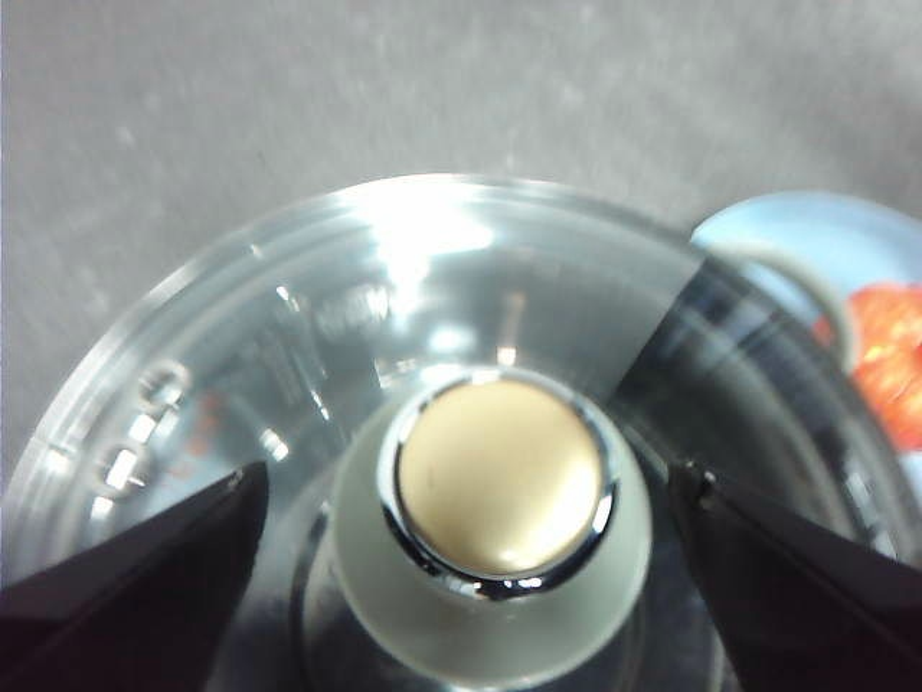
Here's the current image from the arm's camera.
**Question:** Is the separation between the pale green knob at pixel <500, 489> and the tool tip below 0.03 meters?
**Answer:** Yes.

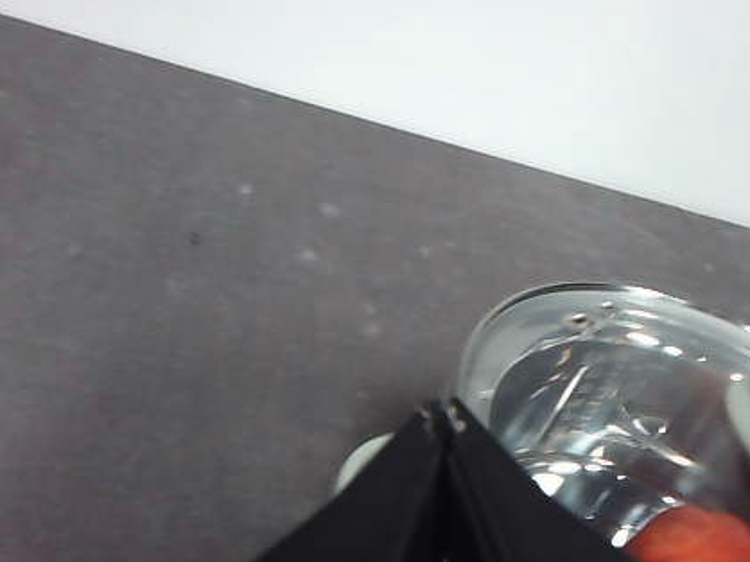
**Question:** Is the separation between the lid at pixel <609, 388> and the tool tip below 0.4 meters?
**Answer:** Yes.

